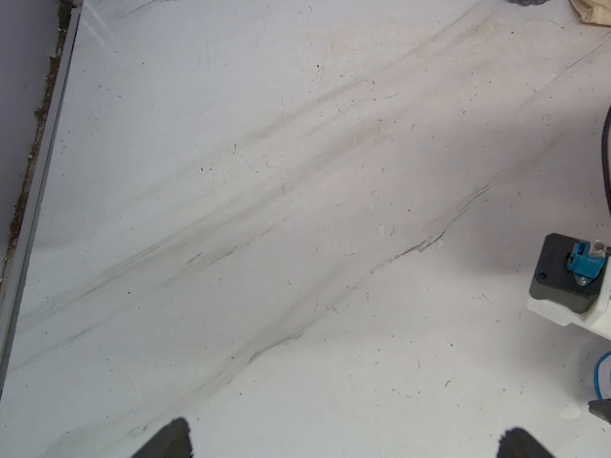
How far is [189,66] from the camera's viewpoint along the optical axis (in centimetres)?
44.8

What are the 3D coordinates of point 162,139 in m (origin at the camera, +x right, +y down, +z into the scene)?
(-0.150, -0.089, 0.415)

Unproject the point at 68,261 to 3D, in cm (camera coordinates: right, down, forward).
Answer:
(-22.6, 3.2, 37.9)

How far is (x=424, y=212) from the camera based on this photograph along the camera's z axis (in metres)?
0.329

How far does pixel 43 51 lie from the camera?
0.536m

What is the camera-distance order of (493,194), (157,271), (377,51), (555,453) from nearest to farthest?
(555,453), (493,194), (157,271), (377,51)

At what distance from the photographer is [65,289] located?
0.369 m

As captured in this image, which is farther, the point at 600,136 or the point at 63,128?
the point at 63,128

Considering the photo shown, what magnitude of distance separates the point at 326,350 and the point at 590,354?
221 millimetres

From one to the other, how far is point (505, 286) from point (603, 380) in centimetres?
9.6

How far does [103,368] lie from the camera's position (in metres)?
0.333

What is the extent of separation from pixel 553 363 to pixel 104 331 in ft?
1.290

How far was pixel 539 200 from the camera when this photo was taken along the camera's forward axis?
311mm

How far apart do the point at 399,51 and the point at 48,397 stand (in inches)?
18.44

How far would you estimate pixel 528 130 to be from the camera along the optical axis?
339 mm

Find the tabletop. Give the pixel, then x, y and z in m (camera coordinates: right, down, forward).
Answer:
[296, 211], at (-0.007, -0.015, 0.354)

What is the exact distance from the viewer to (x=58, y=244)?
388 millimetres

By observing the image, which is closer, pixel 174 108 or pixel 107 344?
pixel 107 344
